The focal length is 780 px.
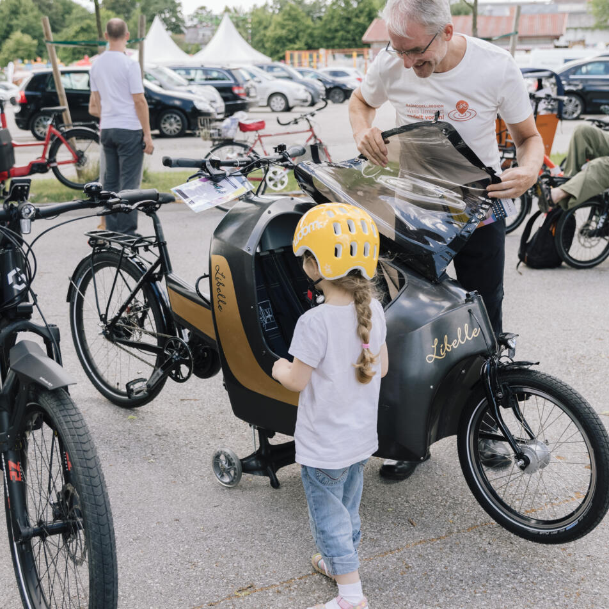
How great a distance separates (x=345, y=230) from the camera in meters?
2.21

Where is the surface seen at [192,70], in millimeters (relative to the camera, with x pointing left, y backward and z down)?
(3265, -22880, -6861)

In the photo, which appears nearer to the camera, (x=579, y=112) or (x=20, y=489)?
(x=20, y=489)

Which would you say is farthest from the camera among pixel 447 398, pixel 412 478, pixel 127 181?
pixel 127 181

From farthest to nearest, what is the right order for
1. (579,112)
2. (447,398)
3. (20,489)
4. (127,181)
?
(579,112) → (127,181) → (447,398) → (20,489)

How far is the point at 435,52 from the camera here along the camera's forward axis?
9.47 ft

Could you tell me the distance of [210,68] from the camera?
23190 millimetres

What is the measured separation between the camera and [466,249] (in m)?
3.32

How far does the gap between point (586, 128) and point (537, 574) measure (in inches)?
194

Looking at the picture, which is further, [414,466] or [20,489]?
[414,466]

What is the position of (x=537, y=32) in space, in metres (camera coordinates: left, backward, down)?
(-23.20, -77.84, -27.10)

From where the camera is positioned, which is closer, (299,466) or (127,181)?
(299,466)

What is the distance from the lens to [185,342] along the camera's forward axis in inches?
141

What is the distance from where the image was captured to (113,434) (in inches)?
150

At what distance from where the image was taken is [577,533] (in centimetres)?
265

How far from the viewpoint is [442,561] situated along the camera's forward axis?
2.77 m

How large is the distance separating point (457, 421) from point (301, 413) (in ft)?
2.45

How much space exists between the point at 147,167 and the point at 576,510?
9.42 metres

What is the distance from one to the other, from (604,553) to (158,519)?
5.48ft

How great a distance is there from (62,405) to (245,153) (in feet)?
29.5

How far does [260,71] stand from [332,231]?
94.1ft

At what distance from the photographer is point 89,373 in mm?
4190

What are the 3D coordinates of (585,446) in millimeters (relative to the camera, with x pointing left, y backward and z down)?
(-962, -2672, 485)
